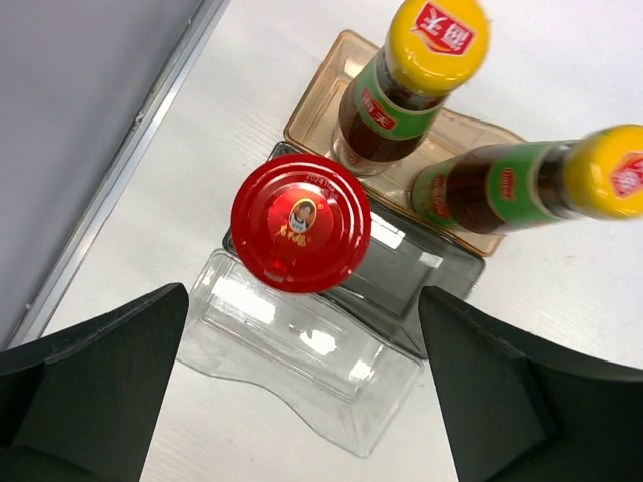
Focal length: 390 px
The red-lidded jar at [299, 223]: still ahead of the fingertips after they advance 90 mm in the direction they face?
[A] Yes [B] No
B
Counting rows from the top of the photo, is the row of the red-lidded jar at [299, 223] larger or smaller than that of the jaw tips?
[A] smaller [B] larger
A
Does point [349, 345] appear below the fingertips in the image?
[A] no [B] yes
B
